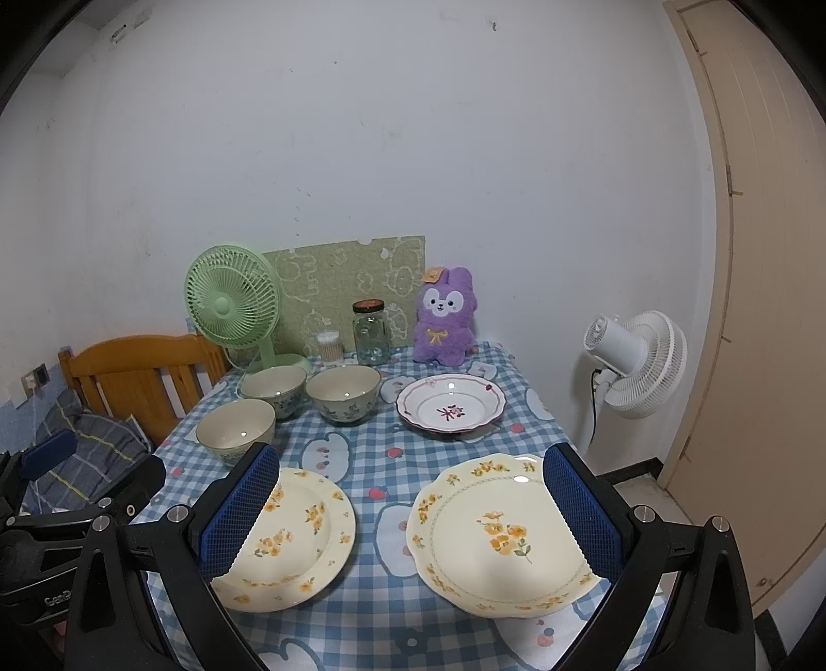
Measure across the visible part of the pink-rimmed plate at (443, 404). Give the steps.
True size ≈ 17.4 cm
Edges: (396, 403), (505, 403)
Apparent size = 505 − 396 = 109 px
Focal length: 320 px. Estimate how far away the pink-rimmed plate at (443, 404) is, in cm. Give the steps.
Depth = focal length × true size / apparent size = 320 × 17.4 / 109 = 51.1 cm
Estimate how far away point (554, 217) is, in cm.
70.3
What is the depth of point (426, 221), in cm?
70.1
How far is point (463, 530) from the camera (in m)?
0.300
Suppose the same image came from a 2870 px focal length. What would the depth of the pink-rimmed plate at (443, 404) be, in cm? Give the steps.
Depth = focal length × true size / apparent size = 2870 × 17.4 / 109 = 458.1 cm
